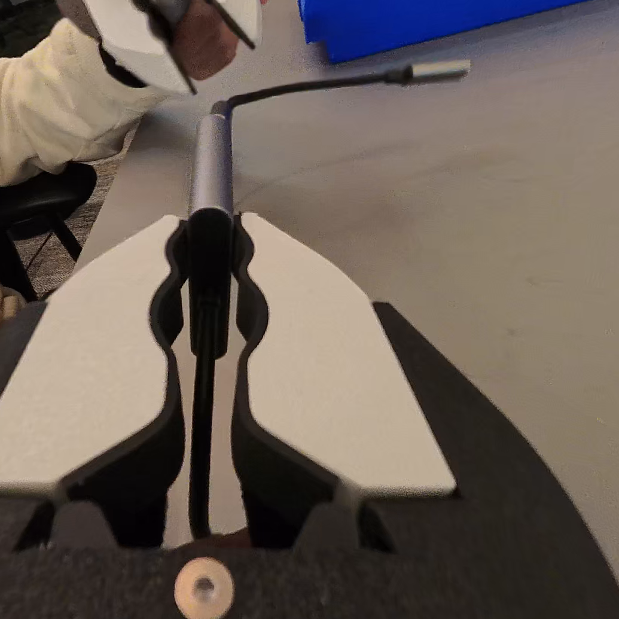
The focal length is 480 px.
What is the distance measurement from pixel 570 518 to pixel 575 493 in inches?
5.43

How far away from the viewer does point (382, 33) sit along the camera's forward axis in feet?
1.376

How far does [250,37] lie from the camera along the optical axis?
0.193 meters

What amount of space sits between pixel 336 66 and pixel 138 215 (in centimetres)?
23.9

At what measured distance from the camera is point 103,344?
79mm

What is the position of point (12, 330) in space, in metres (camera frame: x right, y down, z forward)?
(-0.053, 0.004, 0.078)

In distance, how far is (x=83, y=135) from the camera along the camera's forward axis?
0.387m

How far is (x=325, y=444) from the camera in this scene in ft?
0.238

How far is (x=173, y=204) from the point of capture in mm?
341

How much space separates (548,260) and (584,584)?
0.217m

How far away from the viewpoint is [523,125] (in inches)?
13.02

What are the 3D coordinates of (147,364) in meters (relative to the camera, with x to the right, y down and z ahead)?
(-0.028, 0.009, 0.078)

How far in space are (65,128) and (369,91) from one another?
264 mm

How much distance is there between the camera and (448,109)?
35.8 centimetres

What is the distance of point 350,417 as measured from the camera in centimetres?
7.7

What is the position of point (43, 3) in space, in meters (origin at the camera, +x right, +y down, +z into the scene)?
(-2.223, -2.580, 3.423)
